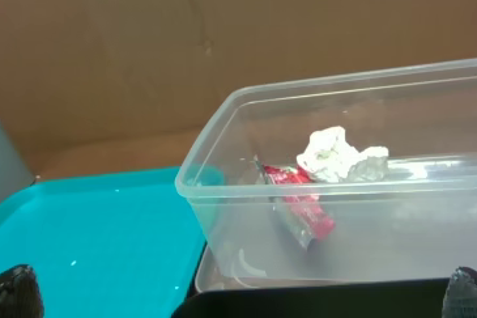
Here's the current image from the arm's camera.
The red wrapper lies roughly 19 centimeters from the fingertips.
